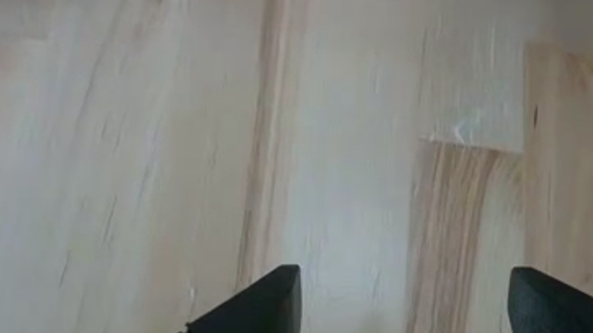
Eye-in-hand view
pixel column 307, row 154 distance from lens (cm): 18.9
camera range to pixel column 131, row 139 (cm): 18.6
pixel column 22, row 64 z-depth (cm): 19.2
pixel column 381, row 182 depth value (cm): 18.7
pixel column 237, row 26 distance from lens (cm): 20.1
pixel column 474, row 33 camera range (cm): 20.8
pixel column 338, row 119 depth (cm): 19.3
